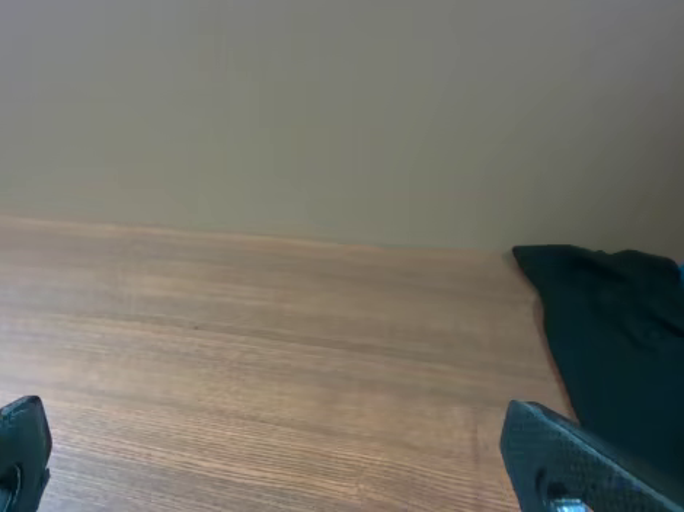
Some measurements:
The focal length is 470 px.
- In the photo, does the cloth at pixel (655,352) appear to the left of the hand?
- Nope
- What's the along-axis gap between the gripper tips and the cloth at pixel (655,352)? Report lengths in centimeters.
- 24 cm
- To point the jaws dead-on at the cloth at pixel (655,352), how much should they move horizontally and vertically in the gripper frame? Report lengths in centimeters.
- 30 cm to the right / 16 cm down
